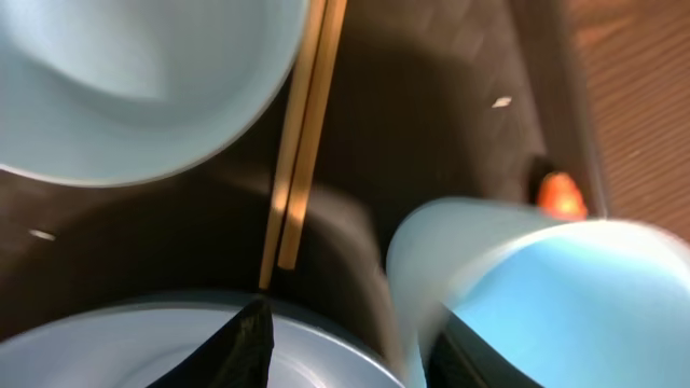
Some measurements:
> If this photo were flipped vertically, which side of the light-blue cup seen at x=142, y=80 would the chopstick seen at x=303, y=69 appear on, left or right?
Right
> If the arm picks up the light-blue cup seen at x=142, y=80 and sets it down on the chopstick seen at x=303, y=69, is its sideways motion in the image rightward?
Yes
